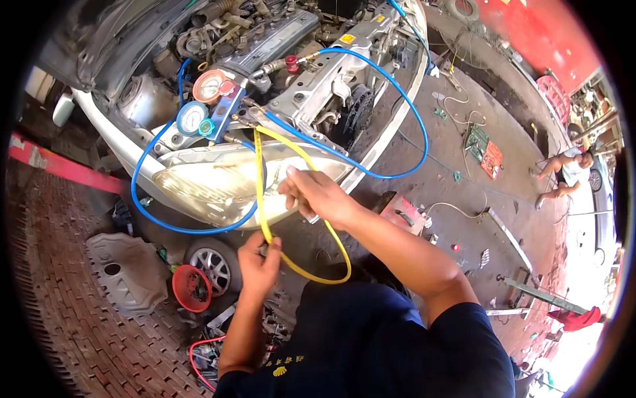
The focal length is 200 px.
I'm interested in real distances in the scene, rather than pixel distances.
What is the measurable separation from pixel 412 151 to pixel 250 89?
4.752 ft

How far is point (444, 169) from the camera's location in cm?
156.7

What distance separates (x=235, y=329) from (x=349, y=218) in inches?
13.41

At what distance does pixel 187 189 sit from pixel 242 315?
0.286m

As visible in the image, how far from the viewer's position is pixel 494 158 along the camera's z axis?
1.537 meters

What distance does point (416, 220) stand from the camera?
4.018 ft

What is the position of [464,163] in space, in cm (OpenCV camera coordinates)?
(140.4, -34.3, 156.7)

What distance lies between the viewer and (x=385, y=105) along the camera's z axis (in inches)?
64.13

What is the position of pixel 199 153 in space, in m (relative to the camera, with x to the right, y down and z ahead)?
(-0.251, -0.095, 0.372)

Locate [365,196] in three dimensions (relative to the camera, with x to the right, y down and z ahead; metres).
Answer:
(0.353, -0.016, 1.499)

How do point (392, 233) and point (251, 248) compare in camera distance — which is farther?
point (251, 248)

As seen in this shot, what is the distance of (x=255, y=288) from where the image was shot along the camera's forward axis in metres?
0.354

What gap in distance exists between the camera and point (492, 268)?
136.4 centimetres

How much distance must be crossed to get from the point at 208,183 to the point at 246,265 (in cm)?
18.0

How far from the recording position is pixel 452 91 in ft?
5.449

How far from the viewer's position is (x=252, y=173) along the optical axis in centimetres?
39.7

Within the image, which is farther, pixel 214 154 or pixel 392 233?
pixel 214 154

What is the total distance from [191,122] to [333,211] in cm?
35.8

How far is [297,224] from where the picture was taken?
1403 millimetres

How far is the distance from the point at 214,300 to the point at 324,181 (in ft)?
5.063
